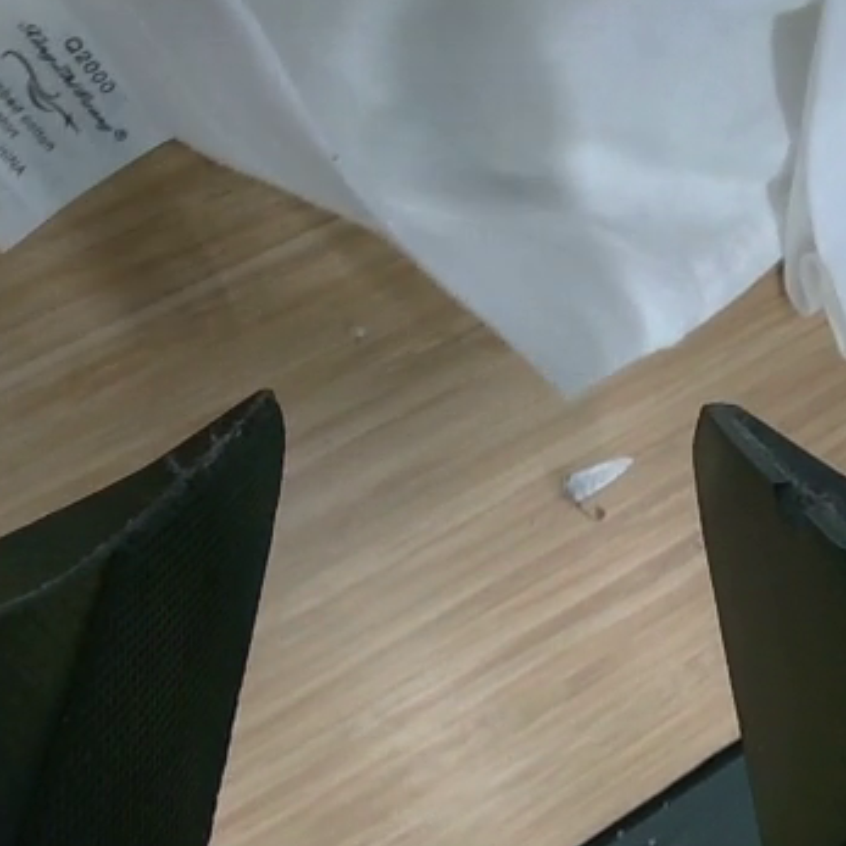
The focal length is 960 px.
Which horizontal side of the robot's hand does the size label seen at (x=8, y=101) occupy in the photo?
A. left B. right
A
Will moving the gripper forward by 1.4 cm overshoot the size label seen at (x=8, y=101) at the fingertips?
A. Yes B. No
B
